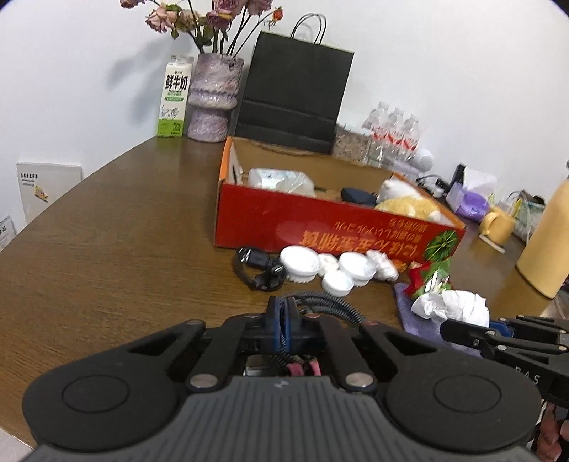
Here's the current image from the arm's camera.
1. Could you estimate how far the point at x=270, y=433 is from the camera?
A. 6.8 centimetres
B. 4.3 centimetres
B
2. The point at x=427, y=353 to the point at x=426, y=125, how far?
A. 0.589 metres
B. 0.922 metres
B
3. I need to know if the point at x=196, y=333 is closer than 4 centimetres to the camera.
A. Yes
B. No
B
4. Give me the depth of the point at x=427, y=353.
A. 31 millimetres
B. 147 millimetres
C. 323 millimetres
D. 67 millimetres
D
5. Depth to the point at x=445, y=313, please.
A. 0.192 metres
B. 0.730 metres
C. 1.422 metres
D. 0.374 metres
A
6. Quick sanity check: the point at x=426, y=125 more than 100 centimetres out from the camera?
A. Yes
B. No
B
